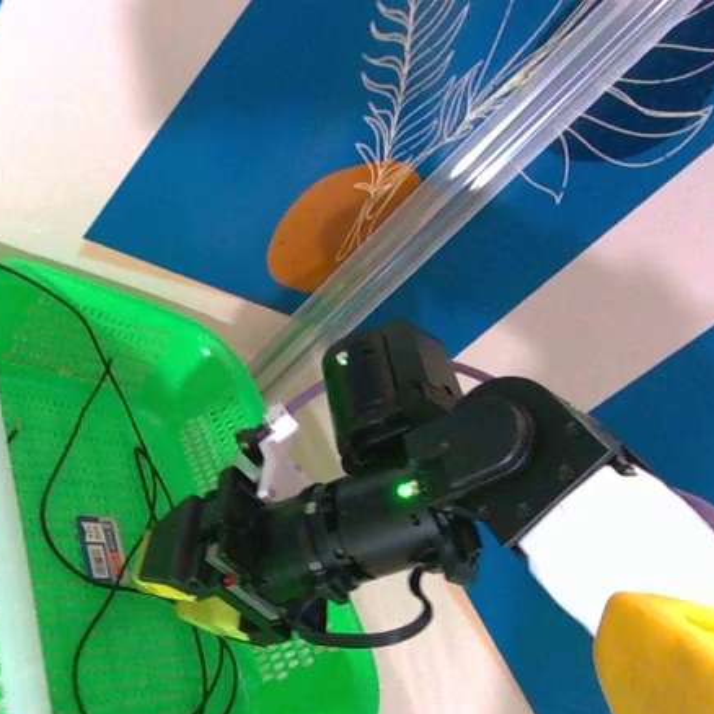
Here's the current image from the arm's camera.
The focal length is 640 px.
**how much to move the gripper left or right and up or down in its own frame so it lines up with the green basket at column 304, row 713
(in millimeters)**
right 24 mm / down 315 mm

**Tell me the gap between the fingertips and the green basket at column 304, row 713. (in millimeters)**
around 389 mm

